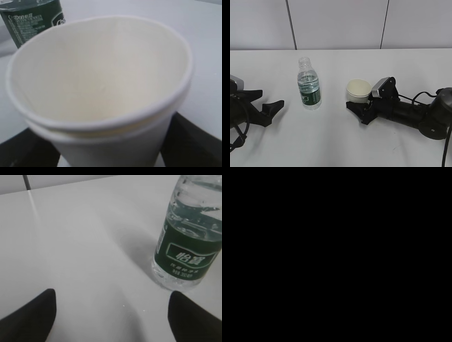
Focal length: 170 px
Q1. How far does the spot at x=208, y=78 lie from the point of view of this shot, in cm?
A1. 17.3 cm

Q2. How far does the spot at x=190, y=103 lie from the point of view of this shot, in cm?
A2. 15.1 cm

Q3. How far does the spot at x=173, y=161 lie from the point of view of this shot, in cm?
A3. 8.3 cm

Q4. How far does the spot at x=192, y=120 lie from the point of view of this shot, in cm?
A4. 13.8 cm

Q5. How far does the spot at x=19, y=22 lie from the point of view of this shot, in cm?
A5. 15.8 cm

Q6. How far does the spot at x=15, y=14 lie from the point of view of this shot, in cm?
A6. 15.4 cm

